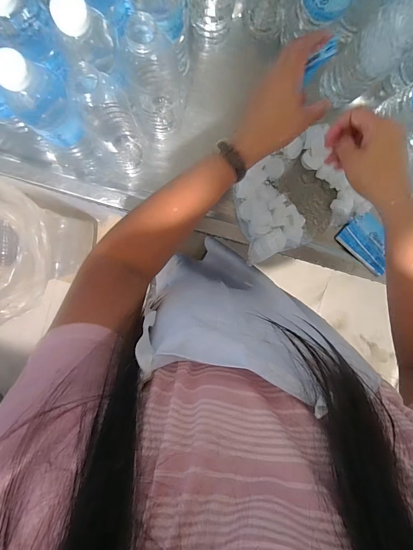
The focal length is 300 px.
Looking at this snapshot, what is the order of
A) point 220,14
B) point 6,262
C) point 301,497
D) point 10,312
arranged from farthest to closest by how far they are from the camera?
point 6,262, point 10,312, point 220,14, point 301,497

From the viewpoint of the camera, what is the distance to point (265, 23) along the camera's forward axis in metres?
0.443

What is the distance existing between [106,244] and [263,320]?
0.188 metres

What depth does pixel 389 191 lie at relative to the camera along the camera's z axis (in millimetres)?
315

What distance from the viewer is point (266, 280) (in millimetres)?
477

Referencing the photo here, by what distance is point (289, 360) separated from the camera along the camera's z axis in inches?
9.50

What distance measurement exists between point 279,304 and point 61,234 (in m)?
0.875

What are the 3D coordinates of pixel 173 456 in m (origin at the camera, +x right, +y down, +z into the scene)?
(-0.019, 0.105, 0.172)

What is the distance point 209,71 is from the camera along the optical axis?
0.479m

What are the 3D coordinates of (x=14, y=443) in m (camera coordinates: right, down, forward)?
(-0.109, 0.096, 0.169)

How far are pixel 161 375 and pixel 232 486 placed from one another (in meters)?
0.086

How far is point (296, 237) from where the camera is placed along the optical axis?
18.14 inches

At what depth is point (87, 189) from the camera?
47.1cm

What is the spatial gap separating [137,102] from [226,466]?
46.2cm

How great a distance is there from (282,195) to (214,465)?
15.37 inches

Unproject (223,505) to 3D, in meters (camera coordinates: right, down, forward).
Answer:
(0.009, 0.123, 0.158)

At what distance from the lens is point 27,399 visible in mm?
192

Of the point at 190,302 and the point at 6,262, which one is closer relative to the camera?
the point at 190,302

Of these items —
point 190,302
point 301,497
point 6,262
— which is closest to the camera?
point 301,497

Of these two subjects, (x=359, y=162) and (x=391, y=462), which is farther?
(x=359, y=162)

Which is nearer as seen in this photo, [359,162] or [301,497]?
[301,497]

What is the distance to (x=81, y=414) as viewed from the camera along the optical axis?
186 mm
